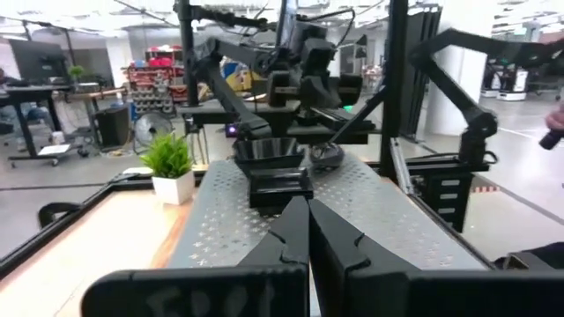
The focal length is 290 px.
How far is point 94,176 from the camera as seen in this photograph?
315.8 centimetres

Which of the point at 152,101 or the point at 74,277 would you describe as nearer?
the point at 74,277

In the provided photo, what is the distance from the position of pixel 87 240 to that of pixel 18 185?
354.5 centimetres

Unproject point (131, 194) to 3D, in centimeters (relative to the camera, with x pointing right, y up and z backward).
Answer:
(-38.6, -8.4, -71.8)

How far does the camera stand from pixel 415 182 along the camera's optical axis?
785 millimetres

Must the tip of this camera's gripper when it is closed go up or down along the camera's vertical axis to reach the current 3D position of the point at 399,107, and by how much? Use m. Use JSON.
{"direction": "up", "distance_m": 0.149}

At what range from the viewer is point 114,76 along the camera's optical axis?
456.2 cm

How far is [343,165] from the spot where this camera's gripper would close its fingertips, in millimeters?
735

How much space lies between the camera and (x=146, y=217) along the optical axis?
0.606 meters

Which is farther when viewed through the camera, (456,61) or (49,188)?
(456,61)

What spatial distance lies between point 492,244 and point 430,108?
271.2 centimetres

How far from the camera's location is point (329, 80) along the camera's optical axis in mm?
533

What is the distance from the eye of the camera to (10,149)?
13.279ft

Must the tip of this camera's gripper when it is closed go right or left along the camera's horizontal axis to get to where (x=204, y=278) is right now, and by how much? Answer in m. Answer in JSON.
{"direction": "left", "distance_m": 0.020}

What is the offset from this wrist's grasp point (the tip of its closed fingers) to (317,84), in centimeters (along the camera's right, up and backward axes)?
(4.9, 15.6, -40.3)

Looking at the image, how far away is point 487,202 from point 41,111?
5.328 meters

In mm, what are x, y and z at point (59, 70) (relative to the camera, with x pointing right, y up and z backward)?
(-2980, 1196, -3736)

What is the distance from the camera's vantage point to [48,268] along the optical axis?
455mm

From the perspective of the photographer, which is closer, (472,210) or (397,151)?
(397,151)

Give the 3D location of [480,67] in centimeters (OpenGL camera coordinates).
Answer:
(246.4, 117.9, -354.6)

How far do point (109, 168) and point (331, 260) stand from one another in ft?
12.844

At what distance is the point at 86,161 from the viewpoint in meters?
3.655

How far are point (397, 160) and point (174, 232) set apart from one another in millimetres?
534

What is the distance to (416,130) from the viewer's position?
156.35 inches

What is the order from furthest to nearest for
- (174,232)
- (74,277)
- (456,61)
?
(456,61) > (174,232) > (74,277)

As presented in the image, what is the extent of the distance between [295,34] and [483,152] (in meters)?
0.596

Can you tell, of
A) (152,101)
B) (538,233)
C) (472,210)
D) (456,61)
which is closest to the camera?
(538,233)
